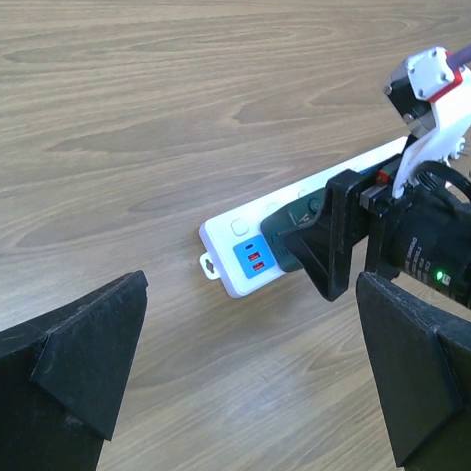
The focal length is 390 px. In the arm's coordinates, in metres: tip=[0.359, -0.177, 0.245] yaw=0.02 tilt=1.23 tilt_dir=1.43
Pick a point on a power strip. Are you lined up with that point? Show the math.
Power strip: pixel (238, 258)
Spot straight below the gripper: (160, 326)
Offset right in the image ≈ 0.061 m
Offset up in the image ≈ 0.061 m
Image right, in the arm's axes = (cos(yaw), sin(yaw)) = (cos(0.02), sin(0.02)) = (1.000, 0.020)
Image up, in the arm's axes = (-sin(yaw), cos(yaw)) = (-0.020, 1.000)
Move = offset right * image right + offset up * image up = 0.061 * (1.000, 0.020) + 0.061 * (-0.020, 1.000) = (0.060, 0.062) m
Target = tip + move = (0.359, -0.177) + (0.060, 0.062) = (0.419, -0.115) m
Distance to move = sqrt(0.060^2 + 0.062^2) = 0.086 m
Lined up (within 0.02 m)? 0.086 >= 0.02, so no
